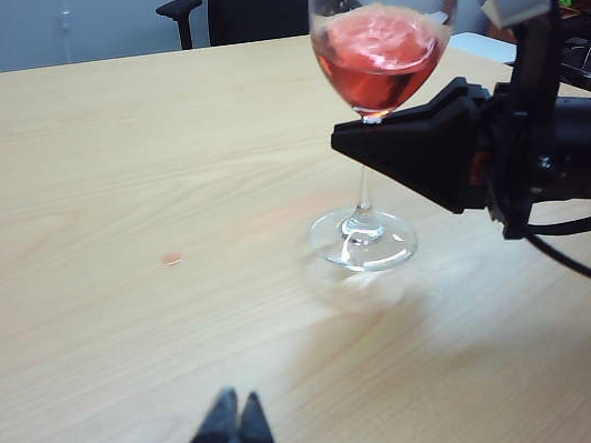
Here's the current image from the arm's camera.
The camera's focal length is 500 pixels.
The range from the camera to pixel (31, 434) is 236 mm.
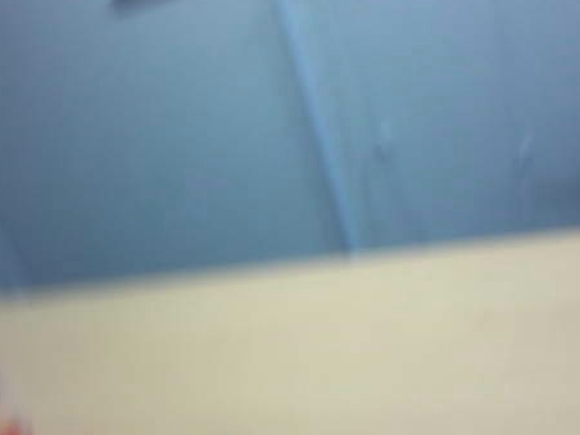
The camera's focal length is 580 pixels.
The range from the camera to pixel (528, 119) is 1721 mm.
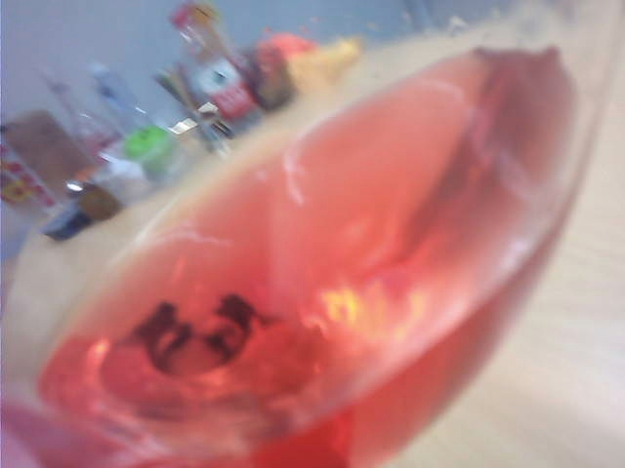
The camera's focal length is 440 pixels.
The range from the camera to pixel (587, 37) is 464 mm.
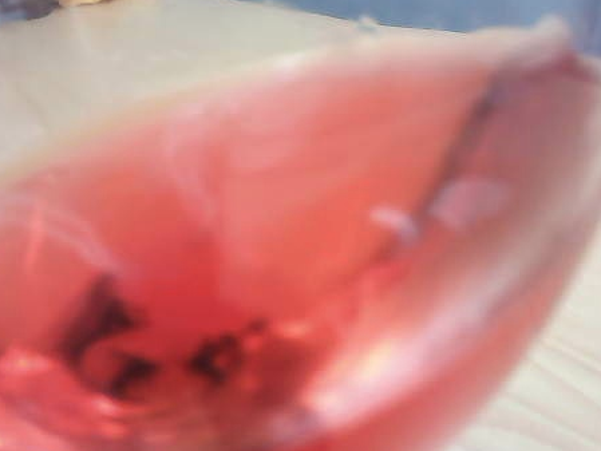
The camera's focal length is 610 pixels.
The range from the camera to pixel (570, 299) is 290 mm.
